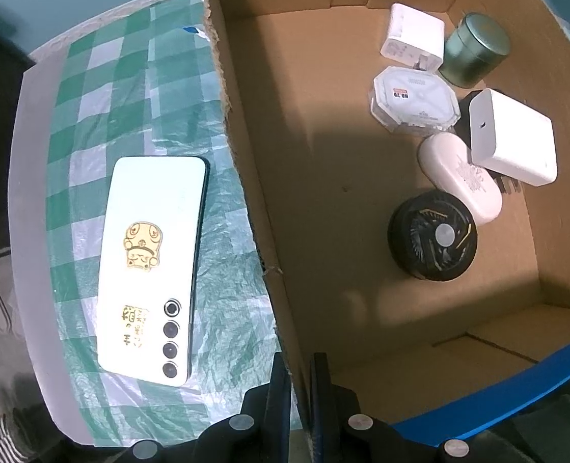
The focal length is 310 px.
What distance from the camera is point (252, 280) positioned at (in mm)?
203

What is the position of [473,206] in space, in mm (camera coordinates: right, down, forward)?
(126, -21, 183)

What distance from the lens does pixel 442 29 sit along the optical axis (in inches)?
7.78

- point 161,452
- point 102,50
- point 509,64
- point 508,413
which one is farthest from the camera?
point 102,50

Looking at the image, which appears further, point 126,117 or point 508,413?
point 126,117

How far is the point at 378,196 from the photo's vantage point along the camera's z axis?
0.682ft

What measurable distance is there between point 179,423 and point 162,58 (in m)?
0.291

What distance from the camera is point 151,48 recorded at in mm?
222

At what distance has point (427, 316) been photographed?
0.653ft

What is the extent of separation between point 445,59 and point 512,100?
0.078 m

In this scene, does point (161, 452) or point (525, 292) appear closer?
point (161, 452)

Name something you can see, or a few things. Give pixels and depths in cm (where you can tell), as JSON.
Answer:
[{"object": "box", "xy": [257, 201]}, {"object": "green tin", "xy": [477, 48], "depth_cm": 17.0}, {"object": "white phone", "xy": [150, 263], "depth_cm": 20.0}, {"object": "small adapter", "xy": [413, 35], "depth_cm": 19.5}, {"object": "black round fan", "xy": [433, 237], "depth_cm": 17.8}, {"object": "octagonal white case", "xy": [415, 99], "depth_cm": 19.5}]

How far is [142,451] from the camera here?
0.058m

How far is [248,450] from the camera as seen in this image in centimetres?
6.6

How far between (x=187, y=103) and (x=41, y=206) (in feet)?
0.493

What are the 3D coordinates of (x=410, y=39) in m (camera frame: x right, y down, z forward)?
(0.093, -0.153, 0.195)

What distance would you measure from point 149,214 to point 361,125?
6.36 inches

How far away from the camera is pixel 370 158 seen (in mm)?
211
